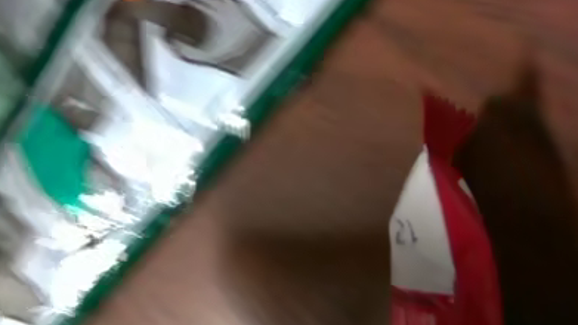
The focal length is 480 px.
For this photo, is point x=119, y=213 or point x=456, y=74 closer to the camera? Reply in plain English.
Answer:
Weighing point x=119, y=213 against point x=456, y=74 for camera distance, the nearer is point x=456, y=74.
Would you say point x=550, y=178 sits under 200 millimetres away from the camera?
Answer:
Yes.
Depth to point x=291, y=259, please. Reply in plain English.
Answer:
Judging by eye, point x=291, y=259 is 120 millimetres from the camera.
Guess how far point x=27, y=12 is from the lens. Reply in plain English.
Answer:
Point x=27, y=12 appears at a camera distance of 159 millimetres.
